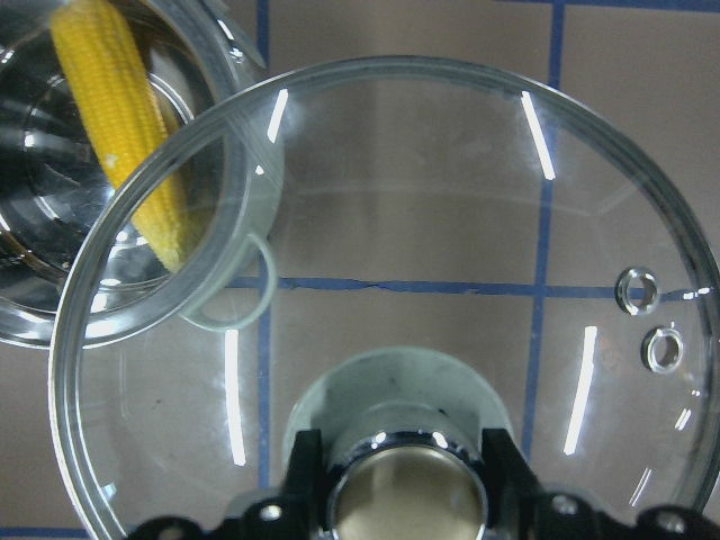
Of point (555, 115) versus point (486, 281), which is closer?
point (555, 115)

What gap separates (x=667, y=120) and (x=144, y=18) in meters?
0.394

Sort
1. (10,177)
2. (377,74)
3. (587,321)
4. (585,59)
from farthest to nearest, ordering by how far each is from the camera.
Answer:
(587,321), (585,59), (10,177), (377,74)

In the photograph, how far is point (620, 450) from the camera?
0.407 meters

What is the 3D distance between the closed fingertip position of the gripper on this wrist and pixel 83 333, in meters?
0.117

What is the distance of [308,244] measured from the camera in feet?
1.435

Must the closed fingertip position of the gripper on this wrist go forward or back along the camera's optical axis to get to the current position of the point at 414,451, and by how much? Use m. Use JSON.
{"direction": "back", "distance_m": 0.031}

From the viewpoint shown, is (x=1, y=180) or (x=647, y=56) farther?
(x=647, y=56)

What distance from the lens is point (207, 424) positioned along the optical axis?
1.492ft

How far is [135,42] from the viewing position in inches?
13.15

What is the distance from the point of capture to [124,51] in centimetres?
32.9

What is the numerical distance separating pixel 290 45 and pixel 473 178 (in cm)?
17.5

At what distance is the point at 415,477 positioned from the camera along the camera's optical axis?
128mm

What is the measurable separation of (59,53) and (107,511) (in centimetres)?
27.8

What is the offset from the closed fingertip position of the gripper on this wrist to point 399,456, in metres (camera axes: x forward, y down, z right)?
(-0.032, -0.012, -0.003)

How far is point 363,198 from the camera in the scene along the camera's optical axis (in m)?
0.425

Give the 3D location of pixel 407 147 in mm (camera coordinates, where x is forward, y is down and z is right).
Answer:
(403, -94, 35)

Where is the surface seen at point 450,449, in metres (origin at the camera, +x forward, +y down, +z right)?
(0.130, 0.044, 0.022)

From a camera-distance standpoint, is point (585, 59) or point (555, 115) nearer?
point (555, 115)

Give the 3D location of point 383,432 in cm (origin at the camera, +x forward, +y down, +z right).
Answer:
(13.2, 4.1, 0.5)

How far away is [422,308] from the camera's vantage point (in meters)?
0.440

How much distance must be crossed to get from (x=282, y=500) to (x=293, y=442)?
3.7 cm

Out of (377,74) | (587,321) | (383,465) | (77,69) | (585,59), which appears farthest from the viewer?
(587,321)

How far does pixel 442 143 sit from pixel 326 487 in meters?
0.306

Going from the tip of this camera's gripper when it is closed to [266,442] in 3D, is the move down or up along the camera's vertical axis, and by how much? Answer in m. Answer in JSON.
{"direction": "down", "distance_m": 0.089}

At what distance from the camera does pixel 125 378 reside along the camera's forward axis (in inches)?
16.56

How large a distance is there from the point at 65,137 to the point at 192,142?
239 millimetres
